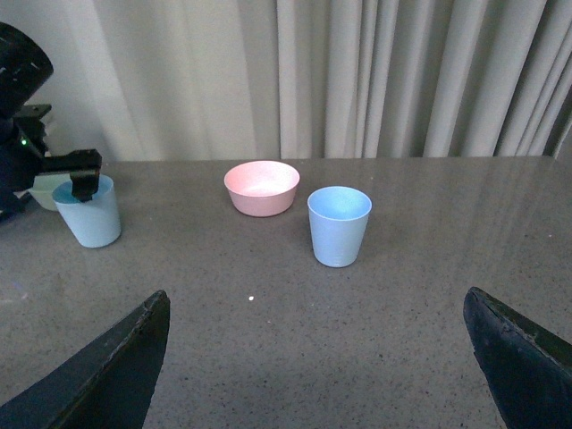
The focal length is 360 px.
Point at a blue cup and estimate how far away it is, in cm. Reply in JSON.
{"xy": [338, 209], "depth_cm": 47.3}
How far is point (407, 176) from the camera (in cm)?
67.7
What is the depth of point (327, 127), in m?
0.71
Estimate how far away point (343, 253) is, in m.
0.44
